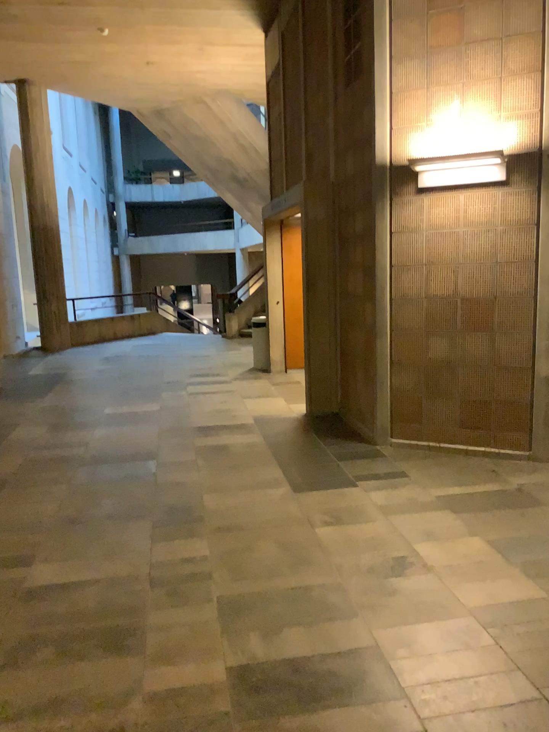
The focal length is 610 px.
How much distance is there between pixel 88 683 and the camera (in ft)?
7.17

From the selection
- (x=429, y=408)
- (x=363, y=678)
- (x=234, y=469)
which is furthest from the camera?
(x=429, y=408)

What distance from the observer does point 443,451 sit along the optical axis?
4.62 meters

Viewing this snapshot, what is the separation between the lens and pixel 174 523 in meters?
3.52

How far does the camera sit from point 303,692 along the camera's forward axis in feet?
6.92

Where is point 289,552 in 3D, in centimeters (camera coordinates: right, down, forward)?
(8, 100, 313)

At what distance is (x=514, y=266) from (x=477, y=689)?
120 inches

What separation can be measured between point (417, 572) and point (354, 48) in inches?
153

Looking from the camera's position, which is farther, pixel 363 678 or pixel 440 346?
pixel 440 346

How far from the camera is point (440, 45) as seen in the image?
4.30m

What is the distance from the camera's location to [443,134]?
14.3 feet

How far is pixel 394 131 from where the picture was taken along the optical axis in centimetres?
451

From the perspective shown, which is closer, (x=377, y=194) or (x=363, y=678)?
(x=363, y=678)

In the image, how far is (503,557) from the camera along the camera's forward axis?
9.80 feet

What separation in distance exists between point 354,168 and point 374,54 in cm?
85

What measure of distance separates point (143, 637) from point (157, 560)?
2.11 feet

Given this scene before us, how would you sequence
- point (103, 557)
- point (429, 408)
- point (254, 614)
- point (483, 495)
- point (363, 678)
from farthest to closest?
point (429, 408) → point (483, 495) → point (103, 557) → point (254, 614) → point (363, 678)

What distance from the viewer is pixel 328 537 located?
329 centimetres

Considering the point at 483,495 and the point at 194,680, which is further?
the point at 483,495

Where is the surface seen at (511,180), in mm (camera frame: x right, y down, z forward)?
(1668, -1243, 4242)

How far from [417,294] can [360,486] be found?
5.18 ft

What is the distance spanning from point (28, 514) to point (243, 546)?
1.42m

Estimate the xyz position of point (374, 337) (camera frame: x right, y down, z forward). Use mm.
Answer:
(810, -164, 4852)
